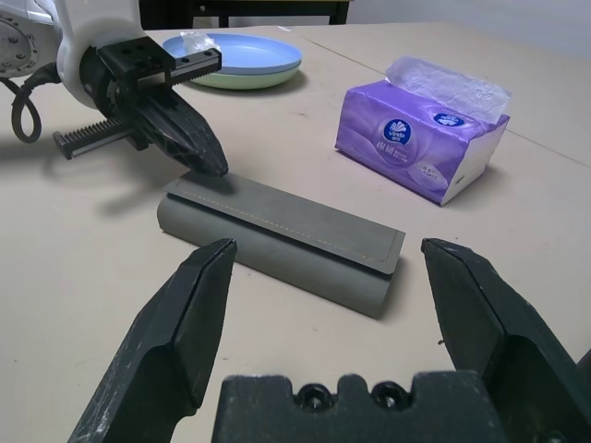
Looking through the camera, the spot at (145, 64) is about 22.7 cm away.
Looking through the camera, the spot at (414, 264) is about 24.6 cm away.
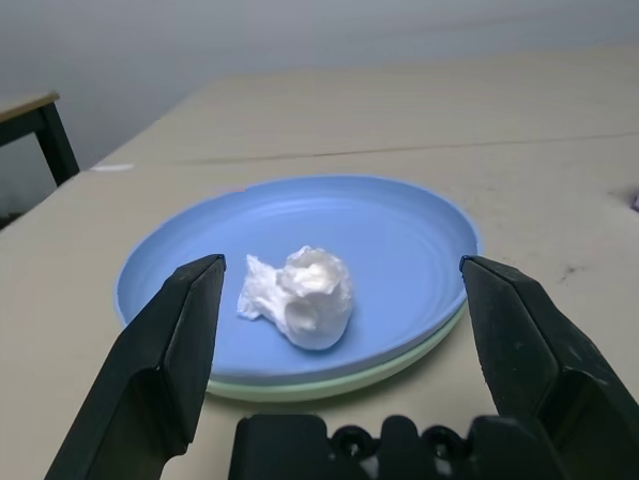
Looking through the camera, the spot at (199, 339) is about 9.9 cm away.
Looking through the camera, the spot at (584, 469) is about 7.5 cm away.
